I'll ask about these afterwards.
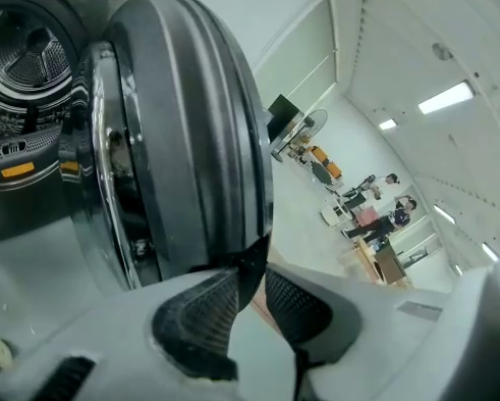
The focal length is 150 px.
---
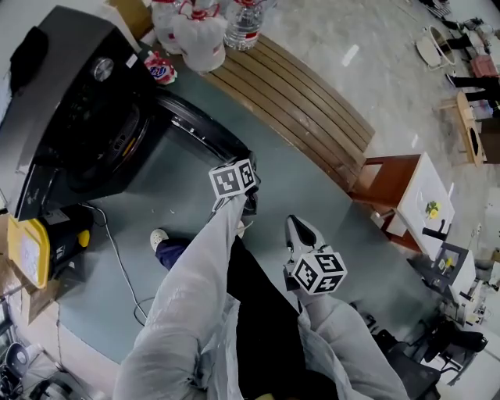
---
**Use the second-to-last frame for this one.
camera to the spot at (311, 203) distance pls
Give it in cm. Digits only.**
302

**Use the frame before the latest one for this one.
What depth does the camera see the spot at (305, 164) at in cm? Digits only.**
474

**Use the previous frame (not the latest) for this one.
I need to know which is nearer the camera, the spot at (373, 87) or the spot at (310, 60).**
spot at (310, 60)

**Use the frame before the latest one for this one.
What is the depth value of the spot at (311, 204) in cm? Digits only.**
298

